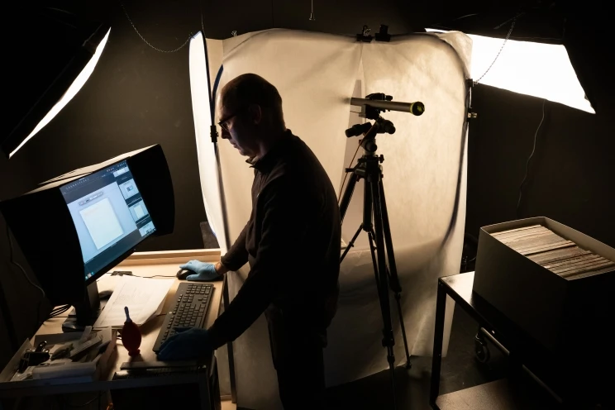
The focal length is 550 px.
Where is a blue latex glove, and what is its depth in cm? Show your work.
Pixel: (185, 345)
Edge pixels: (158, 353), (208, 338)
Size in pixels = sqrt((208 - 158)**2 + (353 - 338)**2) = 52 px
Real size ~ 12.7 cm
Depth = focal length * real size / size in pixels = 550 * 12.7 / 52 = 134.3 cm
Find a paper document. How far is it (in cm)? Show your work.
Pixel: (135, 300)
Edge pixels: (94, 323), (174, 279)
Size in pixels = sqrt((174 - 94)**2 + (323 - 279)**2) = 91 px
Real size ~ 25.2 cm
Depth = focal length * real size / size in pixels = 550 * 25.2 / 91 = 152.3 cm
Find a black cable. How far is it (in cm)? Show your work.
Pixel: (530, 159)
Edge pixels: (517, 216), (545, 99)
Size in pixels = sqrt((545 - 517)**2 + (216 - 99)**2) = 120 px
Real size ~ 52.5 cm
Depth = focal length * real size / size in pixels = 550 * 52.5 / 120 = 240.6 cm
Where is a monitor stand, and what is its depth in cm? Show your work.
Pixel: (84, 311)
Edge pixels: (68, 331), (97, 286)
Size in pixels = sqrt((97 - 68)**2 + (331 - 286)**2) = 54 px
Real size ~ 14.3 cm
Depth = focal length * real size / size in pixels = 550 * 14.3 / 54 = 145.6 cm
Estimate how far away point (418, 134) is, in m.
1.86
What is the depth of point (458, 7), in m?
2.23
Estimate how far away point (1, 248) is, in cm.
166.4
